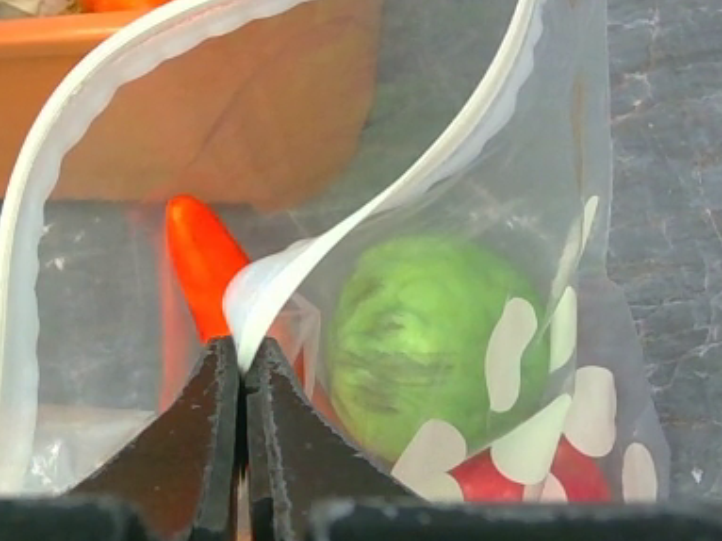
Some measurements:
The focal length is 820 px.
- What's the depth to pixel column 19, row 459? Tell me briefly.
- Roughly 16.7 centimetres.
- Tell me the distance from the viewpoint to pixel column 359, row 8. Tell me briefly.
- About 19.9 centimetres from the camera.
- Tell me the depth offset from pixel column 98, row 21 to pixel column 615, row 32. Tell me briefly.
- Just about 18.4 centimetres.
- How far are pixel column 359, row 8 and pixel column 151, row 119 from each other? Tell me briefly.
- 5.8 centimetres
- Looking at this photo, would you say pixel column 359, row 540 is nearer to the camera than pixel column 304, row 12?
- yes
- Distance of pixel column 151, row 119 from the lens? Tell me briefly.
- I'd say 20.2 centimetres.
- Not the pixel distance, the real one: how far is pixel column 98, row 21 from pixel column 359, row 540? Tell me briefly.
- Straight line: 25.2 centimetres.
